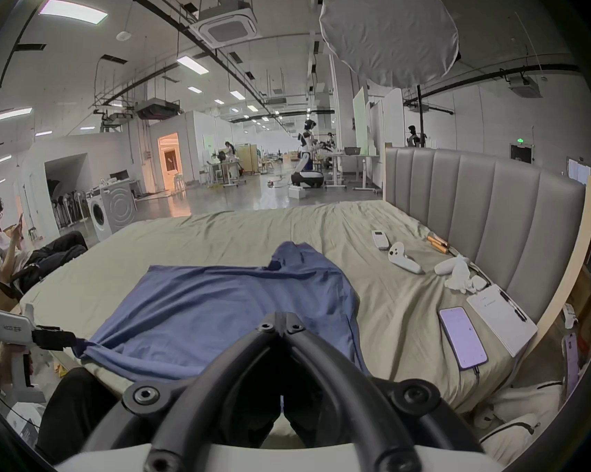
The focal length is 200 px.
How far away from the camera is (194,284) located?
19.92 inches

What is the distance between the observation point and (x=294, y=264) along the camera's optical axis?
0.58 metres

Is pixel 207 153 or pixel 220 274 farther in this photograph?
pixel 207 153

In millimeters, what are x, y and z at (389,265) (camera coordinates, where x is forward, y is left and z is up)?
(559, -291, -91)

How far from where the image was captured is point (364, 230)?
0.80 metres

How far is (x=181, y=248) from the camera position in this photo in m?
0.75

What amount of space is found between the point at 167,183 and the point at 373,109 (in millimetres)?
7372

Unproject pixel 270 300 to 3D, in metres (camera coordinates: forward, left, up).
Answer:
(0.455, 0.059, -0.156)

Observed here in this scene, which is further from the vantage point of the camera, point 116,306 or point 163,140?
point 163,140

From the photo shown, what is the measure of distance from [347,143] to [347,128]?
478mm

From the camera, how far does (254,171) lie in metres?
6.99

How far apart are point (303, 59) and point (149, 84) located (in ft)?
19.47

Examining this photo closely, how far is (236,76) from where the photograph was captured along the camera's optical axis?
15.408ft

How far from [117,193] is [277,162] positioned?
571.6 cm

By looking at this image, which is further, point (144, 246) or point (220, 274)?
point (144, 246)

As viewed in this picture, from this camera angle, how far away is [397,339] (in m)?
0.32

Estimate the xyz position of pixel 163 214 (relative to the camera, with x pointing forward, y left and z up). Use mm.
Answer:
(3432, 2721, 425)

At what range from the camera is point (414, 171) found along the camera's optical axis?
789mm

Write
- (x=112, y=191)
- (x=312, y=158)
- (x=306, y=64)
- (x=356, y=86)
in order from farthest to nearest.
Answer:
1. (x=306, y=64)
2. (x=356, y=86)
3. (x=312, y=158)
4. (x=112, y=191)

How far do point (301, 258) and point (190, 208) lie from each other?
3.86m

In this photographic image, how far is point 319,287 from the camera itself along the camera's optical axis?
1.609ft

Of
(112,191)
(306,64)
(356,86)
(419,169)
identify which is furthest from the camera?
(306,64)

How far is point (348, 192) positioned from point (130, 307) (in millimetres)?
3831
